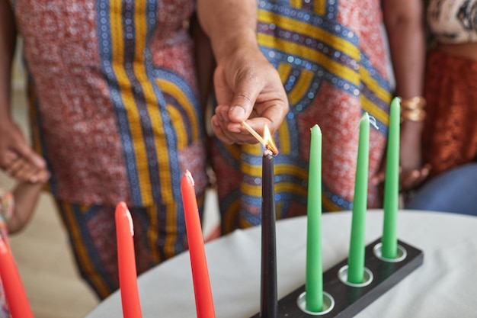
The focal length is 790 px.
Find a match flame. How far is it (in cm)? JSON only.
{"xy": [270, 142], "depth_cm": 92.4}
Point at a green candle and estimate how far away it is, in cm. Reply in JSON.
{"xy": [314, 227], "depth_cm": 102.0}
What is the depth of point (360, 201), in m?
1.063
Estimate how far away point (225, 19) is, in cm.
144.1
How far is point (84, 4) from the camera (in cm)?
148.7
